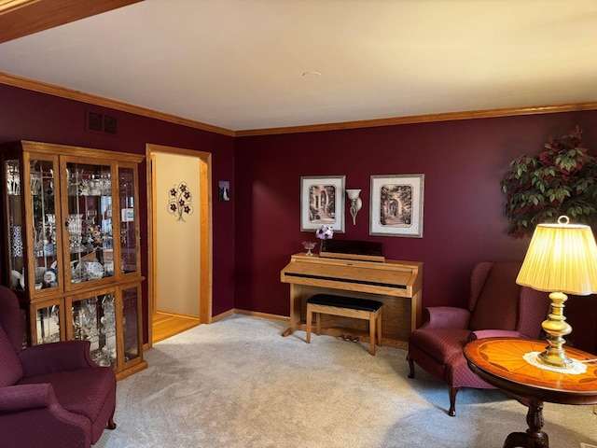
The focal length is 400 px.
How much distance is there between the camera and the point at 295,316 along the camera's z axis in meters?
4.58

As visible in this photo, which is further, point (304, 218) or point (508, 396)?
point (304, 218)

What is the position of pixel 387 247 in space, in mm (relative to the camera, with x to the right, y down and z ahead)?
(960, 256, 4336)

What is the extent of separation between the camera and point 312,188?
185 inches

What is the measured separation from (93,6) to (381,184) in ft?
11.3

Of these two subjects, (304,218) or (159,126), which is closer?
(159,126)

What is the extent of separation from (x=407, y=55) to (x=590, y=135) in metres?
2.23

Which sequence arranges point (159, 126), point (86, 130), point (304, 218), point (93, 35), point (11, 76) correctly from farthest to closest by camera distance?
point (304, 218)
point (159, 126)
point (86, 130)
point (11, 76)
point (93, 35)

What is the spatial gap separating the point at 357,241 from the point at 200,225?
6.28 feet

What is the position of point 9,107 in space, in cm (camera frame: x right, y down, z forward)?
(-205, -82, 286)

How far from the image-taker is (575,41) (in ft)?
6.94

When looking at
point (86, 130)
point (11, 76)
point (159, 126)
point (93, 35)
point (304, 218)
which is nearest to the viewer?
point (93, 35)

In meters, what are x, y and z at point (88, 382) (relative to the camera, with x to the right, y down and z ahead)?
(-1.21, 0.91, 2.31)

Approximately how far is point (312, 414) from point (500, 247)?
7.72 feet

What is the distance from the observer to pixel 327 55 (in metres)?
2.33

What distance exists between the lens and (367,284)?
3885mm

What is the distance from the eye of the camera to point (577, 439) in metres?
2.54

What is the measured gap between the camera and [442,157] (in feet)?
13.2

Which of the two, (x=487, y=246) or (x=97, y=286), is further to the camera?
(x=487, y=246)

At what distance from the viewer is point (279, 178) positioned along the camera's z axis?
16.0 feet

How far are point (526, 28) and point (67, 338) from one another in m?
3.46

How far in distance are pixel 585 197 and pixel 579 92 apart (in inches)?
33.0

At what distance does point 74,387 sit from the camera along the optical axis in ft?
7.37
